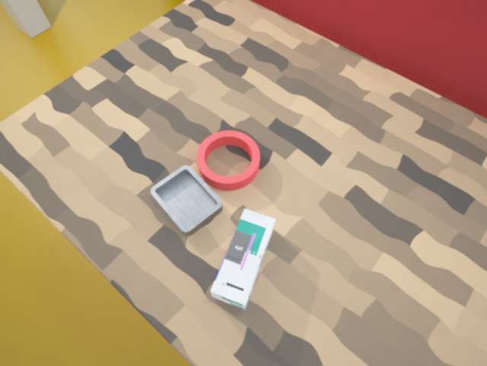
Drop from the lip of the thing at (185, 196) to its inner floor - 1.2 centimeters
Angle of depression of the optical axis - 61°
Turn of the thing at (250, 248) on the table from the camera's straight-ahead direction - 20°
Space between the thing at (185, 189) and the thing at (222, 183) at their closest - 0.6 centimeters
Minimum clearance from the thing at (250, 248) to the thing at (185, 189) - 3.7 centimeters
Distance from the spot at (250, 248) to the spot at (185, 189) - 14.8 centimeters
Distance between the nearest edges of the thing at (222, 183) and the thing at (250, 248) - 5.2 centimeters
